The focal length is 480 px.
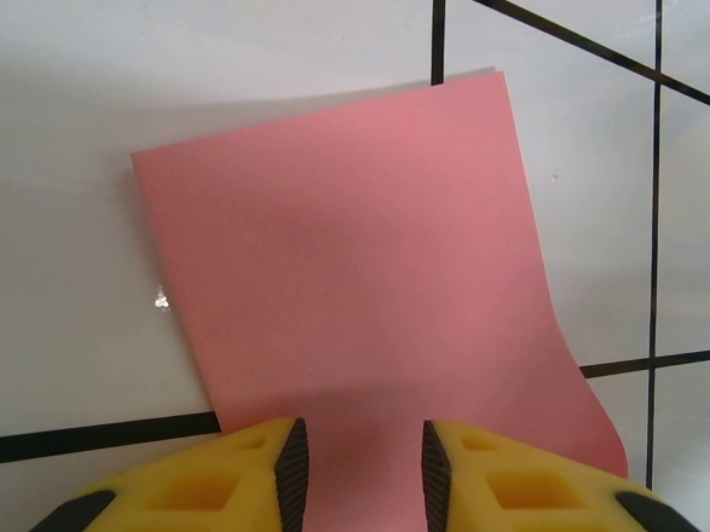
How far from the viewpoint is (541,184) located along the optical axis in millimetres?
133

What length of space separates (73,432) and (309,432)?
0.137 feet

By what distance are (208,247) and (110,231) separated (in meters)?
0.016

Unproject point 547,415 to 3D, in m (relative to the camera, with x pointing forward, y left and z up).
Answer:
(0.134, -0.054, -0.042)

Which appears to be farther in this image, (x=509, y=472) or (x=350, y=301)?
(x=350, y=301)

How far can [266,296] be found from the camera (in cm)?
9.2

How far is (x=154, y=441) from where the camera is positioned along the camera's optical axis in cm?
8.2

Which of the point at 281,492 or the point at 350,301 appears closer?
the point at 281,492

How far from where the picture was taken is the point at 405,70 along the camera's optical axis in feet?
0.359

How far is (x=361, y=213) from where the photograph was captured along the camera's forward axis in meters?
0.103

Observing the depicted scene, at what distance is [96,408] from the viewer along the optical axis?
7.8cm

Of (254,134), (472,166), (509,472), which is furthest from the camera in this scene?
(472,166)

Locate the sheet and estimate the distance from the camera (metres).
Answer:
[361,264], 0.103 metres

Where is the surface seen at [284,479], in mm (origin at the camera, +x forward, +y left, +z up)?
(74, 11, -33)

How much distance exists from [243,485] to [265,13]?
8.3cm

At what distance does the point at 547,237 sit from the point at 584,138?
0.035 m

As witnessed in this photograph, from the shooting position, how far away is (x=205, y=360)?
0.086 meters

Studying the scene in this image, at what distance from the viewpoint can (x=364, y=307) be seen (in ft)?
0.337
